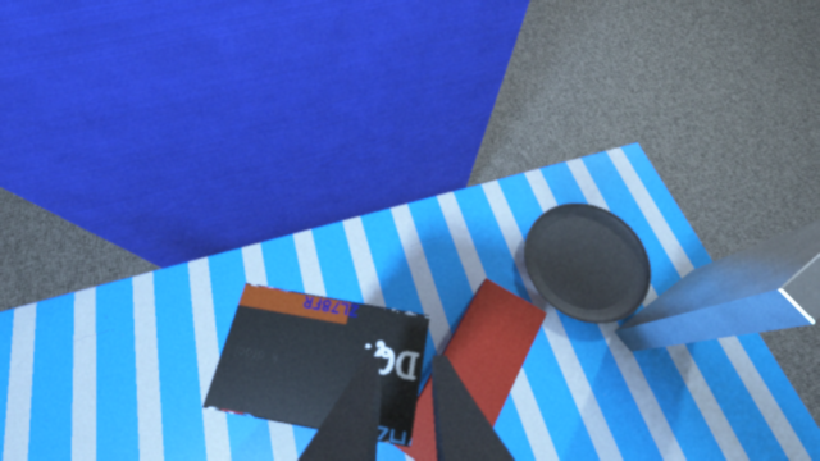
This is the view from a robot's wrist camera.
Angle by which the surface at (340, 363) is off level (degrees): 0
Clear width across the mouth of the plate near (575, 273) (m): 0.129
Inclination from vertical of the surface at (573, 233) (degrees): 90
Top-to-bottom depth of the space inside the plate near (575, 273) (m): 0.007
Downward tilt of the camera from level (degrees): 68
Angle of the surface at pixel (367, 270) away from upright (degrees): 90
